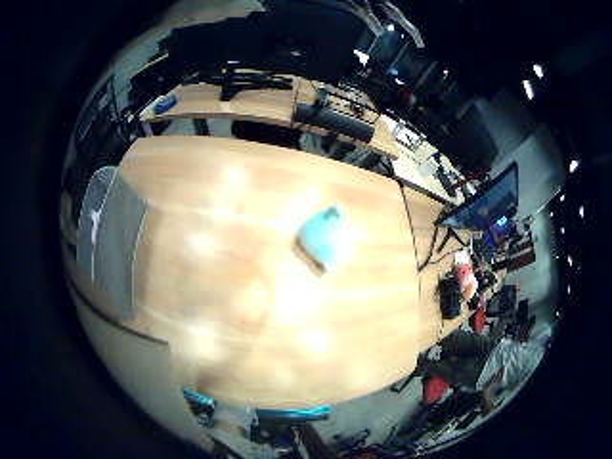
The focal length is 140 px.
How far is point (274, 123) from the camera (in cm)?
42.1
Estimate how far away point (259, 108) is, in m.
0.416
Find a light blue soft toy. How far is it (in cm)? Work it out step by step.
Location: (322, 234)
Edges: (310, 255), (343, 222)
Size in the image = sqrt((343 - 310)**2 + (255 - 222)**2) = 47 px
Real size ~ 9.3 cm
Depth = focal length * real size / size in the image = 140 * 9.3 / 47 = 27.7 cm
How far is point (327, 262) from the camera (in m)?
0.277
